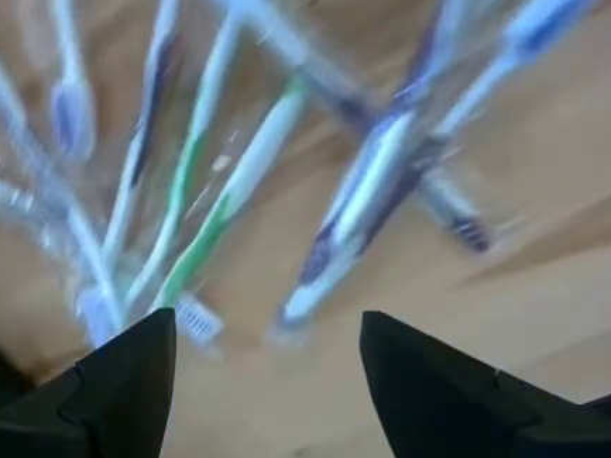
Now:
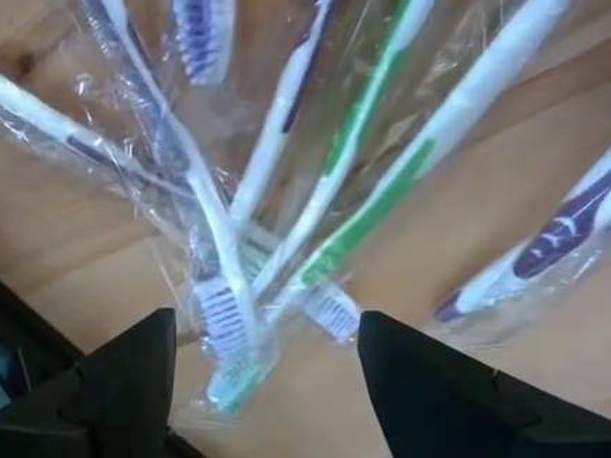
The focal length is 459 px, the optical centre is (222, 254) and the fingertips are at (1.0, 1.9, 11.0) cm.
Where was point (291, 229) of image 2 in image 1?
[149, 255]
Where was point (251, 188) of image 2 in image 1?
[117, 227]
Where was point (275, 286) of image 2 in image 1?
[144, 299]
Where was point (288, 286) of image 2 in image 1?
[154, 298]
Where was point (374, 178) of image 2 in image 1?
[199, 220]
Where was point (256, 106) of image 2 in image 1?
[116, 173]
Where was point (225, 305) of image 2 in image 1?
[103, 315]
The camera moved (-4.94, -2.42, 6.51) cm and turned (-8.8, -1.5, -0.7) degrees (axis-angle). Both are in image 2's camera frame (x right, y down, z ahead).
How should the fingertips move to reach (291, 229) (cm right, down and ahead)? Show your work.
In image 1: (149, 255)
Lens distortion: small
With the camera's turn undone = (149, 255) rotated by (8.8, 1.5, 0.7) degrees = (161, 183)
Disparity in x = 161 - 291 = -130 px
Pixels from centre = 161 - 222 = -61 px
Depth = (focal length * move right - pixels from centre * move ahead) / disparity = (459 * (-4.94) - (-61) * 6.51) / (-130) = (-2267.46 - (-397.11)) / (-130) = -1870.35 / (-130) = 14.4 cm
Right of the camera = (x - centre x) * depth / focal length = (291 - 222) * 14.4 / 459 = 2.2 cm
Down from the camera = (y - centre y) * depth / focal length = (229 - 254) * 14.4 / 459 = -0.8 cm
Offset = (right, down, depth) - fingertips = (2.2, -0.8, 14.4) - (1.0, 1.9, 11.0) = (1.2, -2.7, 3.4) cm
Between the fingers? no
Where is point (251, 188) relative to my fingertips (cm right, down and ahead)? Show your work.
In image 1: (117, 227)
Lens distortion: small
With the camera's turn undone = (117, 227) rotated by (8.8, 1.5, 0.7) degrees = (128, 154)
Disparity in x = 128 - 251 = -123 px
Pixels from centre = 128 - 222 = -94 px
Depth = (focal length * move right - pixels from centre * move ahead) / disparity = (459 * (-4.94) - (-94) * 6.51) / (-123) = (-2267.46 - (-611.94)) / (-123) = -1655.52 / (-123) = 13.5 cm
Right of the camera = (x - centre x) * depth / focal length = (251 - 222) * 13.5 / 459 = 0.9 cm
Down from the camera = (y - centre y) * depth / focal length = (188 - 254) * 13.5 / 459 = -1.9 cm
Offset = (right, down, depth) - fingertips = (0.9, -1.9, 13.5) - (1.0, 1.9, 11.0) = (-0.1, -3.8, 2.5) cm
Between the fingers? no
